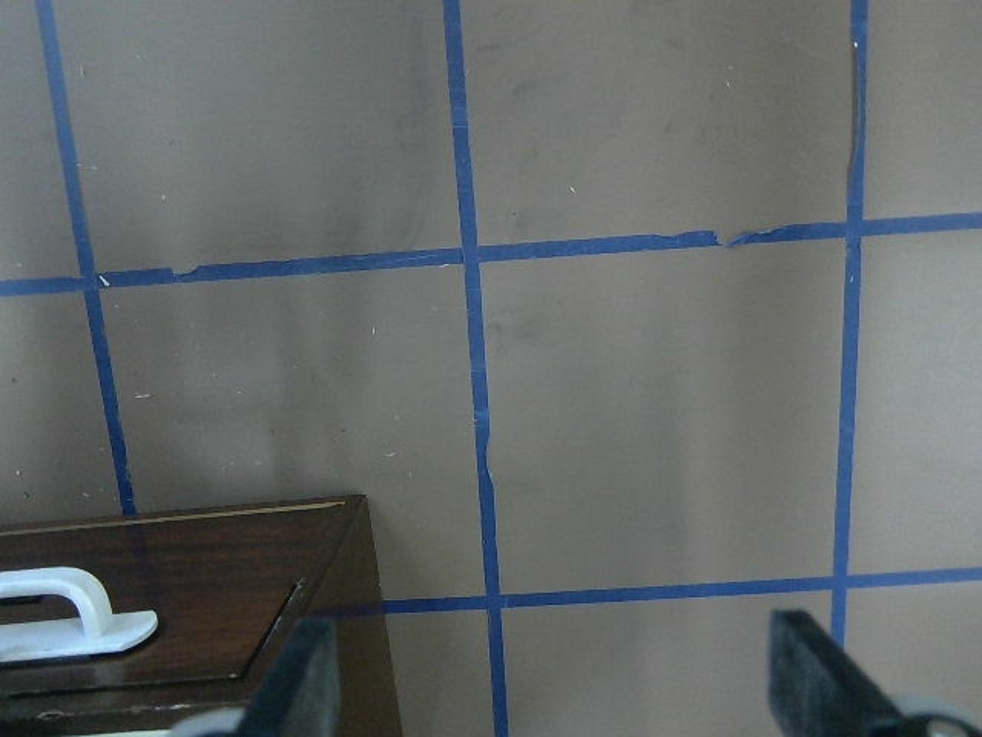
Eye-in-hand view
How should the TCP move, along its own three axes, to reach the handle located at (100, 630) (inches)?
Left by 7.5 inches / down by 3.0 inches / forward by 6.0 inches
